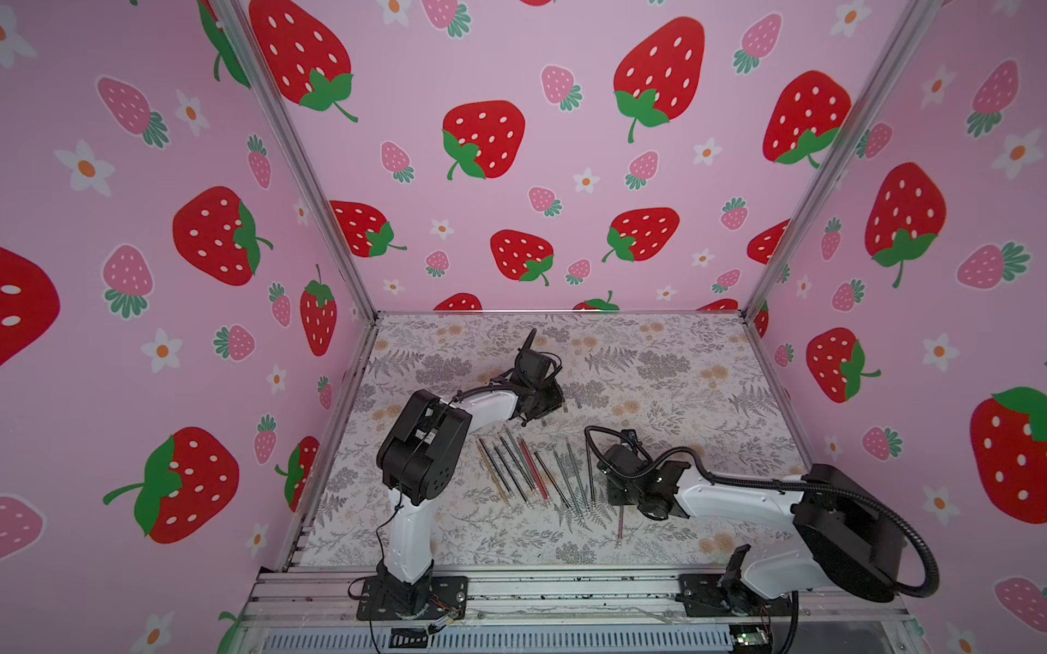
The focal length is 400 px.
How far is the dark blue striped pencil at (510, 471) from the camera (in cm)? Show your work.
Endpoints: (492, 441), (527, 501)
Actual size ≈ 16.5 cm
Size in the image = √((527 − 492)² + (501 − 441)²) = 69 px
Depth = focal length × actual size / size in the image = 400 × 16.5 / 69 = 95.7 cm
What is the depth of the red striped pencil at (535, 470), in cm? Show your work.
Endpoints: (521, 438), (549, 502)
Actual size ≈ 16.3 cm
Size in the image = √((549 − 521)² + (502 − 438)²) = 70 px
Depth = focal length × actual size / size in the image = 400 × 16.3 / 70 = 93.1 cm
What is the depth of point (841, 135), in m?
0.863
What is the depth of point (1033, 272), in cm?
54.8
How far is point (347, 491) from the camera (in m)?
0.893
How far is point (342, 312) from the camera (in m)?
1.115
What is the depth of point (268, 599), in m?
0.771
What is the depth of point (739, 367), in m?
1.117
